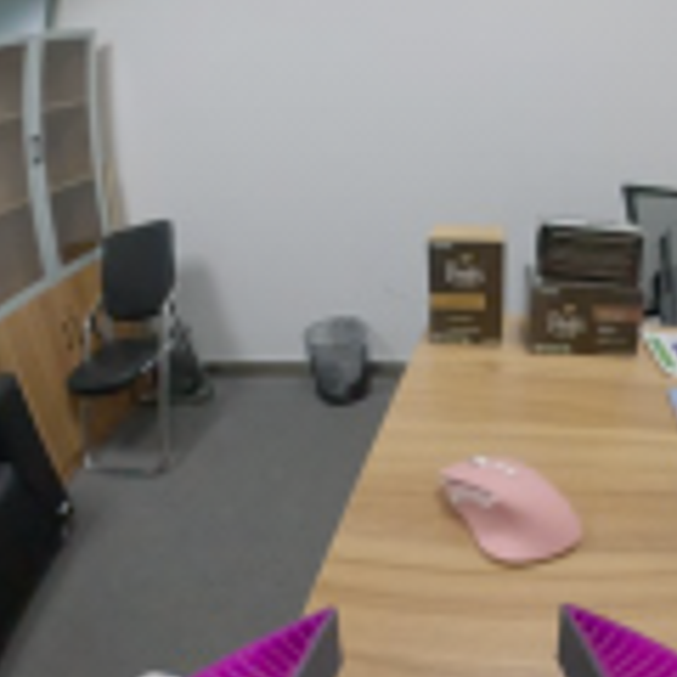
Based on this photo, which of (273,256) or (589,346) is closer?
(589,346)

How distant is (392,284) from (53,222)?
1446mm

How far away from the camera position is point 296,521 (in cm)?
136.8

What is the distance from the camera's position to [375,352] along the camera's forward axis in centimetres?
205.6

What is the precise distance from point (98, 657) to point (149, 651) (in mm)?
166

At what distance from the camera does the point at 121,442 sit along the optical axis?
6.269 ft

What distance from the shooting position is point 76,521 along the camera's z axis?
1486 millimetres

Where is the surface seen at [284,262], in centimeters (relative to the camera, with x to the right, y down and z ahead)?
(-22.6, -31.6, 201.9)

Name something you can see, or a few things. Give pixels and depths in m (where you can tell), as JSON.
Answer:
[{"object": "wooden cabinet", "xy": [19, 177]}, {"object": "pink mouse", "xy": [510, 510], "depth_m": 0.343}, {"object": "long wooden table", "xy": [651, 555], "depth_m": 0.285}, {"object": "small bin", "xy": [341, 358], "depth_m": 1.849}]

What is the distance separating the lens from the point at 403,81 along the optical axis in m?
1.607

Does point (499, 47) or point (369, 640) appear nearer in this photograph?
point (369, 640)

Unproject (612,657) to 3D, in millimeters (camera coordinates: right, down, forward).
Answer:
(68, 81, 93)

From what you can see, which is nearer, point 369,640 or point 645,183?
point 369,640

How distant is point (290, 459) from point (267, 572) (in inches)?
19.58

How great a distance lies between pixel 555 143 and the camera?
152.3 centimetres

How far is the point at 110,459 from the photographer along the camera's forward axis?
1.803m

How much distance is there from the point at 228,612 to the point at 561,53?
6.551ft

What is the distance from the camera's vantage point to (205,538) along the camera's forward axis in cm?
134.8
